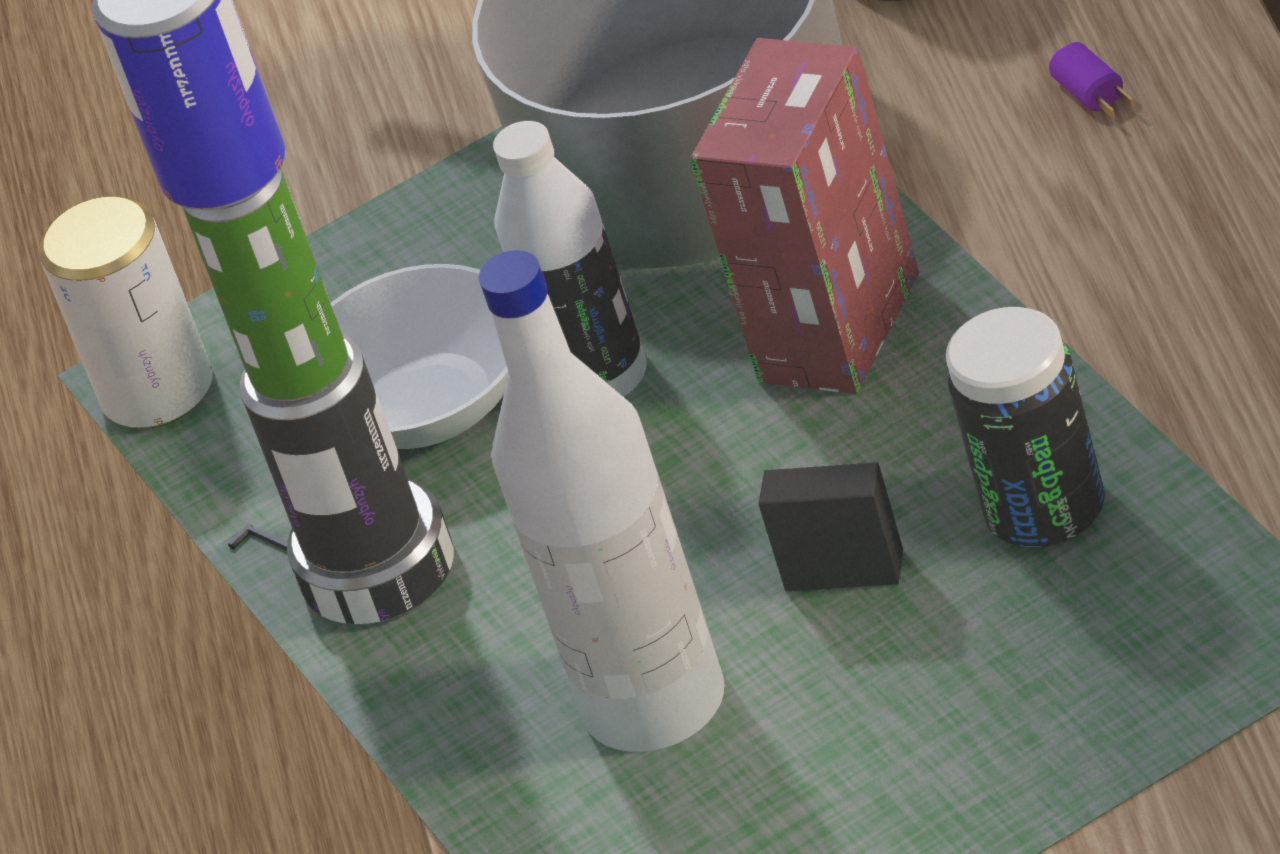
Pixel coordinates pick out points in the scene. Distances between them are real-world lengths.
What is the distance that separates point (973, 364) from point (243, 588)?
1.448 feet

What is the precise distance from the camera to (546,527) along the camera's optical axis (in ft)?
9.23

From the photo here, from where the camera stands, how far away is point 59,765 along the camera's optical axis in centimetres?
412.2

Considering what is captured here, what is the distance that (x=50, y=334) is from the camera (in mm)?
4475

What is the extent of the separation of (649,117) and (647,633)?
14.30 inches

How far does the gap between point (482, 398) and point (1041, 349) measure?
13.65 inches

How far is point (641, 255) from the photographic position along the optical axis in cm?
318.3

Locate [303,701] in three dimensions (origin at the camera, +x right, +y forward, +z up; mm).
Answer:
(-242, 4111, -197)

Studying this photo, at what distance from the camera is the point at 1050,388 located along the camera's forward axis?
289.0 centimetres

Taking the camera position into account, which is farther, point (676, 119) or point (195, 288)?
point (195, 288)

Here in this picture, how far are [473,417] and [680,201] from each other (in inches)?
6.87

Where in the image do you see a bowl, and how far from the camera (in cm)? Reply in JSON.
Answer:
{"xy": [426, 349], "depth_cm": 317.3}

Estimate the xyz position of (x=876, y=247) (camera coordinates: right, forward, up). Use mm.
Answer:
(127, 3075, 96)

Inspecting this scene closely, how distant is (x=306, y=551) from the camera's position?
3015 millimetres

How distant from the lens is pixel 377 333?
3173 mm

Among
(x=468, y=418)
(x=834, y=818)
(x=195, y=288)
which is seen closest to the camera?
(x=834, y=818)

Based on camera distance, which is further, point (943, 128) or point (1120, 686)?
point (943, 128)

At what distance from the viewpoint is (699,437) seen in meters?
3.08
